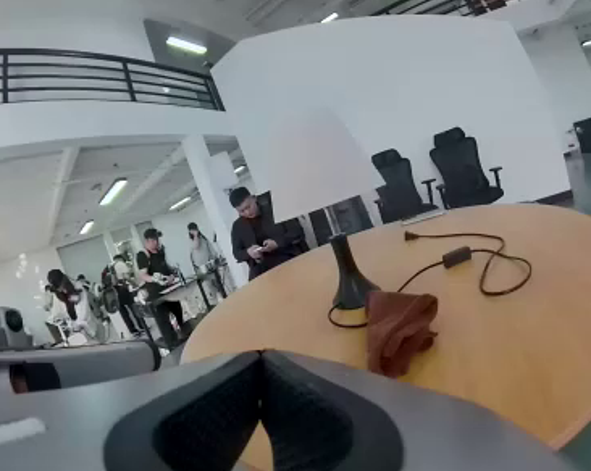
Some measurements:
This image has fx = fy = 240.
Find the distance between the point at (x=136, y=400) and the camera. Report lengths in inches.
2 in, roughly.

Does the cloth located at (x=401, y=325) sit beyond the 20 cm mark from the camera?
Yes

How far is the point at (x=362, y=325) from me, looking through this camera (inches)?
Estimated at 14 in.

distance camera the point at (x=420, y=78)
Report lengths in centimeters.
Somewhere near 224 cm.

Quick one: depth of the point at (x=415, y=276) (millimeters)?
The camera is 447 mm from the point at (x=415, y=276).

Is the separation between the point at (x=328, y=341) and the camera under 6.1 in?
No

